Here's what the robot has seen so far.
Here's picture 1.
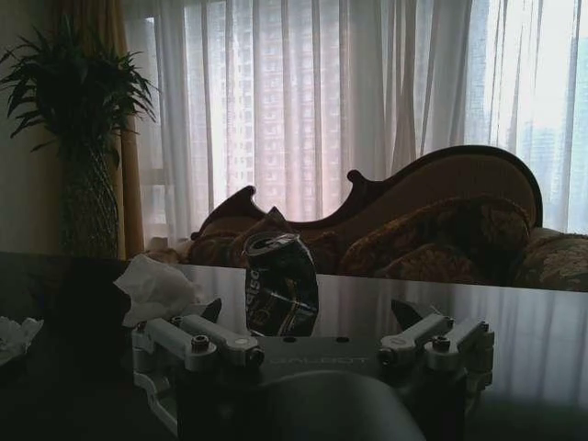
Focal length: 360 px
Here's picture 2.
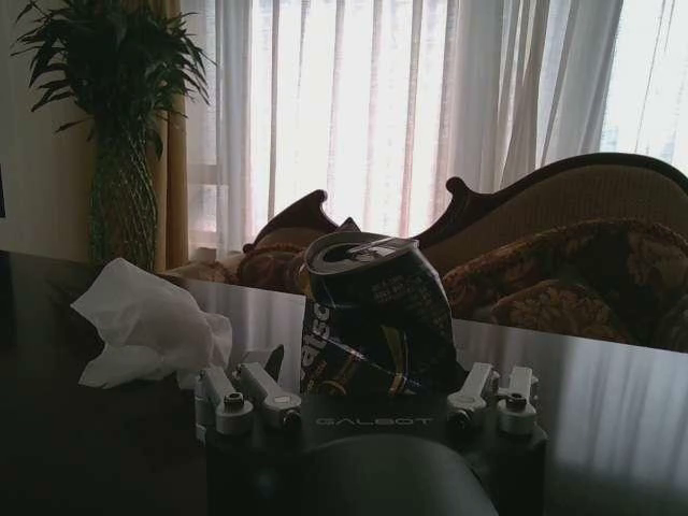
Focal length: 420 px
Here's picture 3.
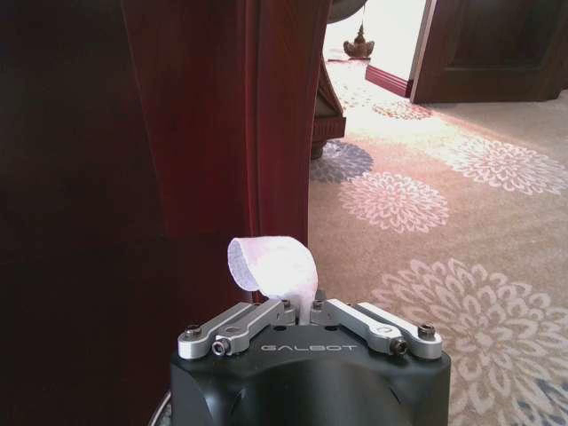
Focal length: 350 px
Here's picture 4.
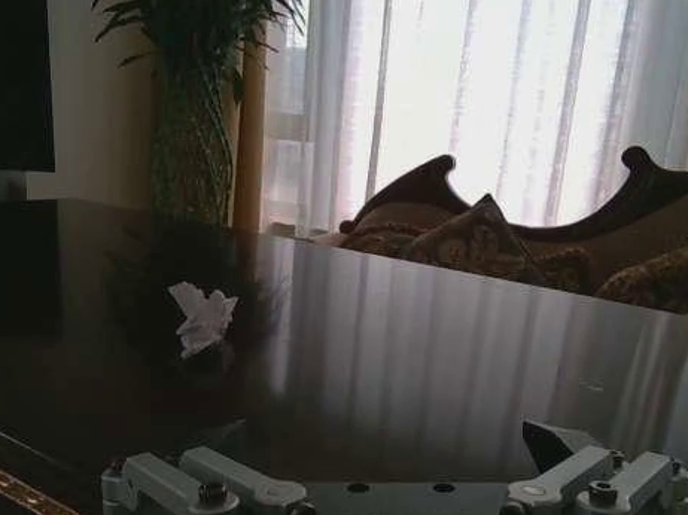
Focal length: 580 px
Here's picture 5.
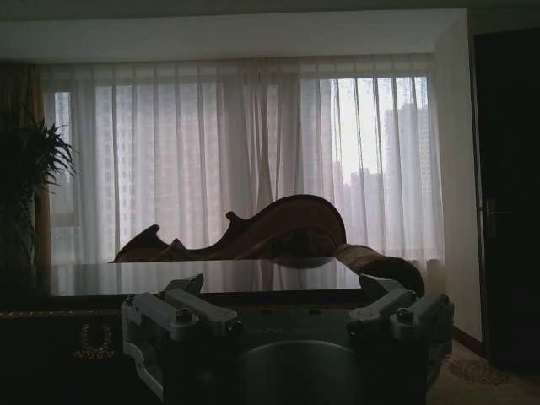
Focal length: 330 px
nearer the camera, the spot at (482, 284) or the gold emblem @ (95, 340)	the gold emblem @ (95, 340)
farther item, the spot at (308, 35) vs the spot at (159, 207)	the spot at (159, 207)
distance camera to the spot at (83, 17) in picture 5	6.7 feet
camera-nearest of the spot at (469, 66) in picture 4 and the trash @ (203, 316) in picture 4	the trash @ (203, 316) in picture 4
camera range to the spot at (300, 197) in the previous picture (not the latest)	9.3 feet
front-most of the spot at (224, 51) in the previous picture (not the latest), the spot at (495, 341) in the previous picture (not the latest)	the spot at (495, 341) in the previous picture (not the latest)
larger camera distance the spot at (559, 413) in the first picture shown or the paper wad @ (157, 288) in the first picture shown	the paper wad @ (157, 288) in the first picture shown
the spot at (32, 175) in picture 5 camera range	7.4 feet
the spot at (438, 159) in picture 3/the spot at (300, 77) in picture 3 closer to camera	the spot at (300, 77) in picture 3
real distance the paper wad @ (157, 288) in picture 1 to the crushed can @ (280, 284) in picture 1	0.4 feet
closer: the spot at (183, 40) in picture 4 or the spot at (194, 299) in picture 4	the spot at (194, 299) in picture 4
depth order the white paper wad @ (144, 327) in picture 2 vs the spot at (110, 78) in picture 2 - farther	the spot at (110, 78) in picture 2
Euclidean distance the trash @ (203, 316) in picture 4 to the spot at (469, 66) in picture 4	7.4 feet
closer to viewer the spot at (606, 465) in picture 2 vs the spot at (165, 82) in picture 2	the spot at (606, 465) in picture 2
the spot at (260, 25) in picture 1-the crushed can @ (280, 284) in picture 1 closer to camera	the crushed can @ (280, 284) in picture 1
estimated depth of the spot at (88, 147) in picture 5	9.7 feet
